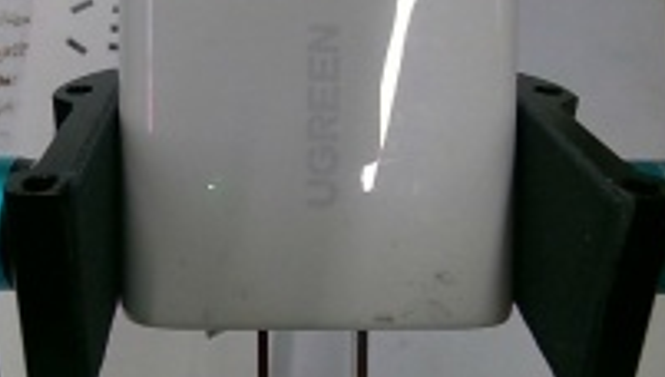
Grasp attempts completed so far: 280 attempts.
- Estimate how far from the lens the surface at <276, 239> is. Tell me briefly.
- Looks like 9.1 cm.
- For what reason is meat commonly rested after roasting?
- Resting allows the juices to redistribute, so that less liquid is lost when the meat is carved.
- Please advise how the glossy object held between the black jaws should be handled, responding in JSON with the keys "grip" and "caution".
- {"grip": "Hold it by its opposite sides with gentle, even pressure.", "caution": "Avoid squeezing hard, as the smooth surface may slip or become scratched."}
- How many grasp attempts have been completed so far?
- 280 attempts
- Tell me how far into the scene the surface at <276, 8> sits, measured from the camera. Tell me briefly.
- 8.7 cm, roughly.
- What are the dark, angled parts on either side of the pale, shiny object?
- The gripper's jaws
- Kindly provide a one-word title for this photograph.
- Gripped
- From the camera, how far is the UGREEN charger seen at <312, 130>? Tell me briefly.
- Somewhere near 8.8 cm.
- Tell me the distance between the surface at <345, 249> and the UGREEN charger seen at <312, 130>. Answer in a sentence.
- It's about 1.5 cm.
